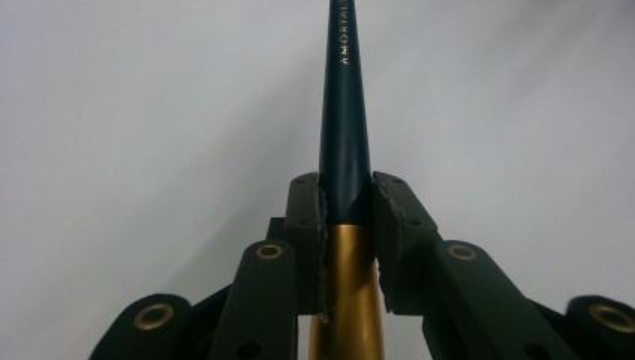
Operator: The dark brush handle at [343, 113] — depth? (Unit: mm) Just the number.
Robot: 92
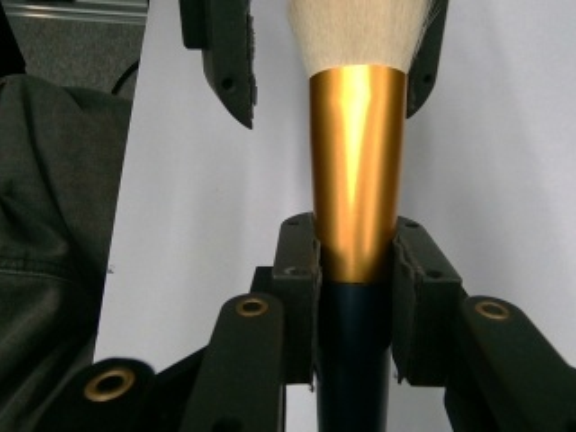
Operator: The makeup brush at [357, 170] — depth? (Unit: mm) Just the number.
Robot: 74
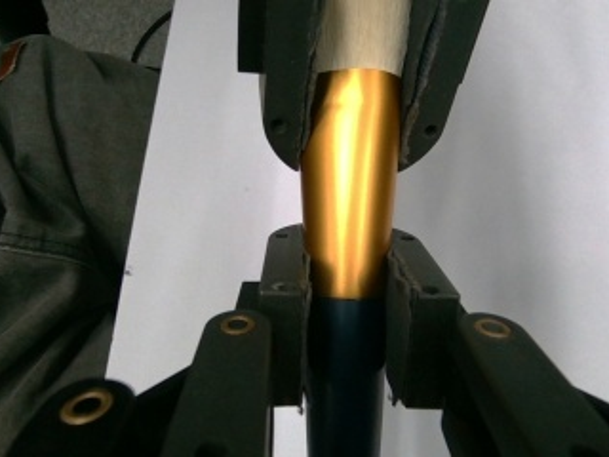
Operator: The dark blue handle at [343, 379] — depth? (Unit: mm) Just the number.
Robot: 82
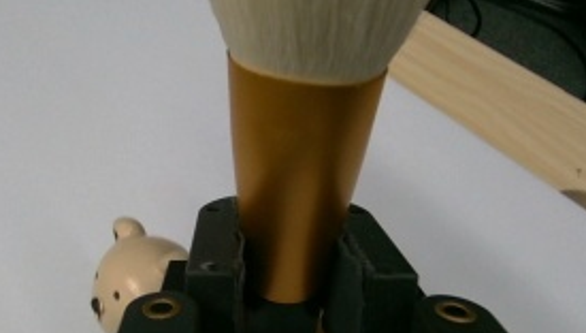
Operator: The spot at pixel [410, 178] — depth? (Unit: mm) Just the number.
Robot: 253
